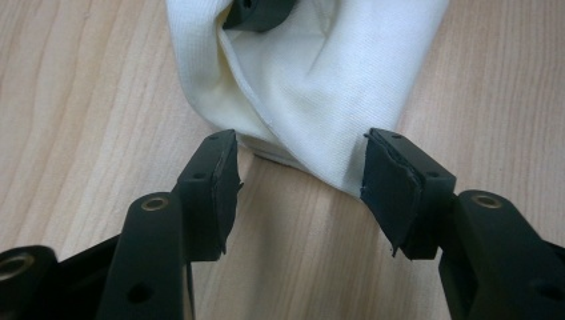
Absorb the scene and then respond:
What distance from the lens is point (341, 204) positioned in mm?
108

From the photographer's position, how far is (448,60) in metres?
0.121

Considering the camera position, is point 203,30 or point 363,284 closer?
point 203,30

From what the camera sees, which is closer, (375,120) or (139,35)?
(375,120)

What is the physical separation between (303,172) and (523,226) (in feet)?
0.225

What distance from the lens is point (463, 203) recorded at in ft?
0.204

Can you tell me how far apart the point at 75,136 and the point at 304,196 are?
0.099m

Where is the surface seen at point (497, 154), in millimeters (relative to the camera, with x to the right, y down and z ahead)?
(83, -2, 111)

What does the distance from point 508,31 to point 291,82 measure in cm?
10.4

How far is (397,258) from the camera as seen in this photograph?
0.103 meters

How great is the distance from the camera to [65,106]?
124mm

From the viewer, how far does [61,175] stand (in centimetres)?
11.6

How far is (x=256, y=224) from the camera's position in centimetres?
10.8

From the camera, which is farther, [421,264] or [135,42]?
[135,42]

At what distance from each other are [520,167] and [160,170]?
139mm

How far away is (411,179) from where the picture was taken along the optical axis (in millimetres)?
67

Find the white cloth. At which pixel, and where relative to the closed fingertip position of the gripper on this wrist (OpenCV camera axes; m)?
(313, 80), offset (0.005, -0.021, -0.015)

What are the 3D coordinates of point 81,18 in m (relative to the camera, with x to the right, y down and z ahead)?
(-0.095, -0.067, 0.136)
